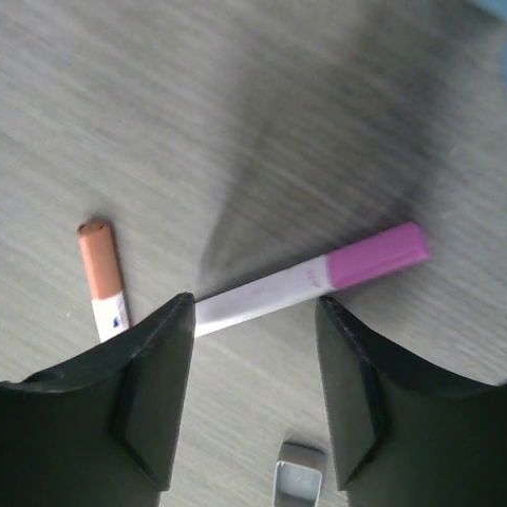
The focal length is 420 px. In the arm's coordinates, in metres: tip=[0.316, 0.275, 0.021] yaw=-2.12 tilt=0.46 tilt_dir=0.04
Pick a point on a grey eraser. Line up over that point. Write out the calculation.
Grey eraser: pixel (299, 476)
Spot straight below the gripper: (255, 298)
Error right in the picture ≈ 0.020 m
Error up in the picture ≈ -0.112 m
Picture right, in the arm's axes = (cos(yaw), sin(yaw)) = (cos(-2.12), sin(-2.12)) = (-0.522, -0.853)
Picture up, in the arm's axes = (-sin(yaw), cos(yaw)) = (0.853, -0.522)
Move = error right × picture right + error up × picture up = 0.020 × (-0.522, -0.853) + (-0.112) × (0.853, -0.522) = (-0.106, 0.041) m
Target = tip + move = (0.316, 0.275) + (-0.106, 0.041) = (0.210, 0.316) m
Length of the move = √((-0.106)² + 0.041²) = 0.114 m
Already lined up (within 0.02 m)? 0.114 ≥ 0.02, so no
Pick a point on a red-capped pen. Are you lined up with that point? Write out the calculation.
Red-capped pen: pixel (104, 275)
Spot straight below the gripper: (255, 298)
Error right in the picture ≈ -0.062 m
Error up in the picture ≈ 0.002 m
Picture right, in the arm's axes = (cos(yaw), sin(yaw)) = (cos(-2.12), sin(-2.12)) = (-0.522, -0.853)
Picture up, in the arm's axes = (-sin(yaw), cos(yaw)) = (0.853, -0.522)
Move = error right × picture right + error up × picture up = -0.062 × (-0.522, -0.853) + 0.002 × (0.853, -0.522) = (0.034, 0.052) m
Target = tip + move = (0.316, 0.275) + (0.034, 0.052) = (0.350, 0.327) m
Length of the move = √(0.034² + 0.052²) = 0.062 m
Lined up (within 0.02 m)? 0.062 ≥ 0.02, so no
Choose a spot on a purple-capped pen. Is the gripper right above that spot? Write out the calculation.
Purple-capped pen: pixel (302, 279)
Spot straight below the gripper: (255, 298)
Error right in the picture ≈ 0.016 m
Error up in the picture ≈ 0.010 m
Picture right, in the arm's axes = (cos(yaw), sin(yaw)) = (cos(-2.12), sin(-2.12)) = (-0.522, -0.853)
Picture up, in the arm's axes = (-sin(yaw), cos(yaw)) = (0.853, -0.522)
Move = error right × picture right + error up × picture up = 0.016 × (-0.522, -0.853) + 0.010 × (0.853, -0.522) = (0.000, -0.019) m
Target = tip + move = (0.316, 0.275) + (0.000, -0.019) = (0.316, 0.256) m
Length of the move = √(0.000² + (-0.019)²) = 0.019 m
Lined up (within 0.02 m)? 0.019 < 0.02, so yes
